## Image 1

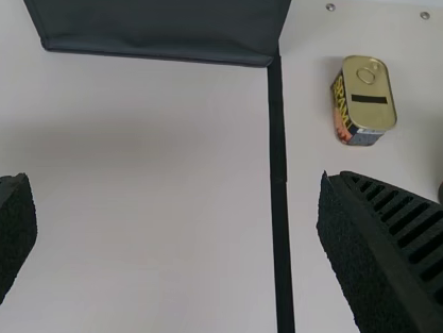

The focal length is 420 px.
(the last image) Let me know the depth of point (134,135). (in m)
~0.483 m
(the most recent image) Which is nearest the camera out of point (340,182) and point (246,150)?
point (340,182)
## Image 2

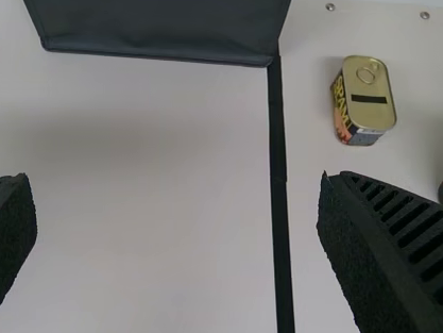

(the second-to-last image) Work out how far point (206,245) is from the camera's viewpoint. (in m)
~0.439 m
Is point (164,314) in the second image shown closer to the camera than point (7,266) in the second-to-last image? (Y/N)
N
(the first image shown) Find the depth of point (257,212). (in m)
~0.460 m
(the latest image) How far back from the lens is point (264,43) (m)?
~0.507 m
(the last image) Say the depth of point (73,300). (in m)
~0.403 m
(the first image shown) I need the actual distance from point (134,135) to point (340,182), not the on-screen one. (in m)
~0.400 m
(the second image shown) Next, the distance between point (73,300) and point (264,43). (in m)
~0.358 m
